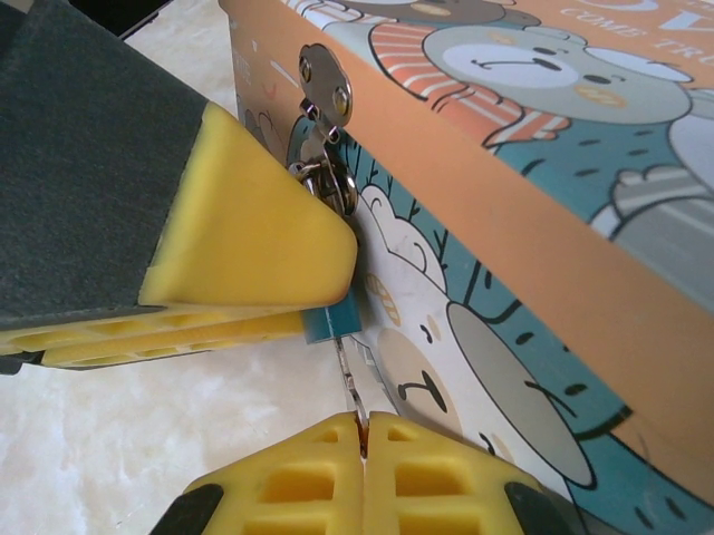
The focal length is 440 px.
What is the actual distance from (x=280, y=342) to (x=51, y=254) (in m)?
0.134

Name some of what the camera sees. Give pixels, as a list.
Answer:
- key [349,377]

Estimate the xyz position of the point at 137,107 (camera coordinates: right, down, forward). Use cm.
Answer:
(-3.5, -2.6, 7.0)

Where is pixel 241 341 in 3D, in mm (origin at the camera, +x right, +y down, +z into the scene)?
(-29, 17, 109)

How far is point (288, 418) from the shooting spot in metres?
0.171

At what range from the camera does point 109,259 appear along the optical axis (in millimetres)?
64

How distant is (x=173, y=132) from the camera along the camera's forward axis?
0.070 meters

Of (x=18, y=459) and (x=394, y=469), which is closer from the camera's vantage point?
(x=394, y=469)

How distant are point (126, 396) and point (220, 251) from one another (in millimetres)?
167

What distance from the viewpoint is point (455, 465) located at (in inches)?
2.77

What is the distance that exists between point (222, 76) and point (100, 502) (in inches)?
11.60

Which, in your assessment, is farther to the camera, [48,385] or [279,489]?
[48,385]

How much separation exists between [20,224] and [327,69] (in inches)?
2.12

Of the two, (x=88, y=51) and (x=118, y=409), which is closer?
(x=88, y=51)

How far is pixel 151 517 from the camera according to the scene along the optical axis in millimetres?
166

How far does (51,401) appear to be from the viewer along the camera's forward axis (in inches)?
8.38

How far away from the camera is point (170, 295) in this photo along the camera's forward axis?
0.212 ft

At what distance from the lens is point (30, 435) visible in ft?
0.674
